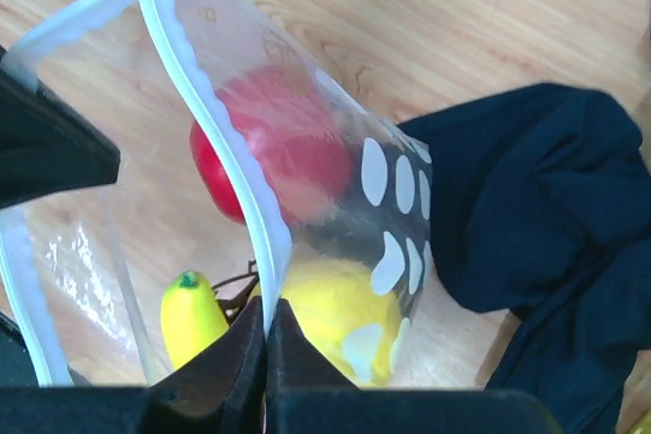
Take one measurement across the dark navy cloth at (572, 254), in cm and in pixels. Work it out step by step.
Real size ≈ 26.0 cm
Edges: (530, 87), (616, 426)
Size in pixels = √((616 - 530)² + (426 - 87)²) = 350 px
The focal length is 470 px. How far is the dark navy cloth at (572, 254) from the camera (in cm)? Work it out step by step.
Distance = focal length × real size / size in pixels = 470 × 26.0 / 350 = 34.9 cm
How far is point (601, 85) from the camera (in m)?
0.37
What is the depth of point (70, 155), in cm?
19.2
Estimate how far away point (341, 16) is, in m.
0.40
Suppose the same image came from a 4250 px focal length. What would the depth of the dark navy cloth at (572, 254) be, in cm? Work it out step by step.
Distance = focal length × real size / size in pixels = 4250 × 26.0 / 350 = 315.7 cm
